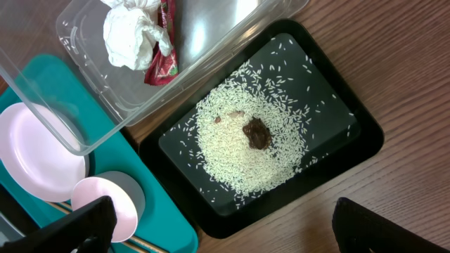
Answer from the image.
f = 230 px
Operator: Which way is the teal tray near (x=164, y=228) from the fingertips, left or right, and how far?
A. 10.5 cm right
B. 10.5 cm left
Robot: B
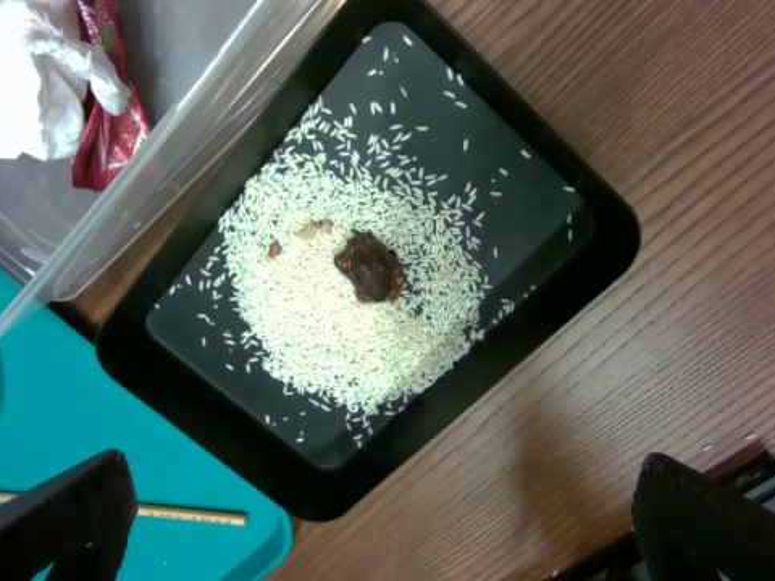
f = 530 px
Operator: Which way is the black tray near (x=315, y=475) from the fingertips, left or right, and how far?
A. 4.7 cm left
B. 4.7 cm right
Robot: A
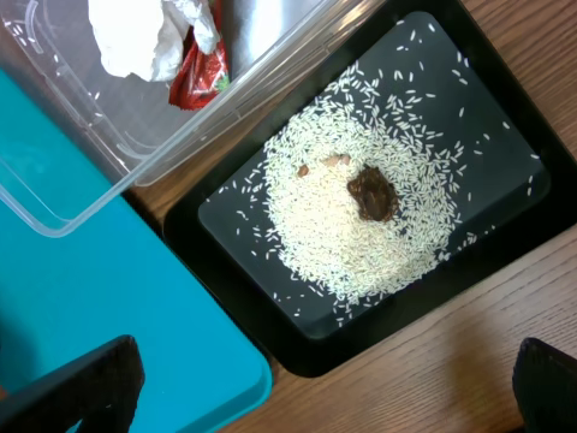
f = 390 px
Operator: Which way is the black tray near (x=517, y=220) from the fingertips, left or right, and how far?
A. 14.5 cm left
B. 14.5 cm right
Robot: B
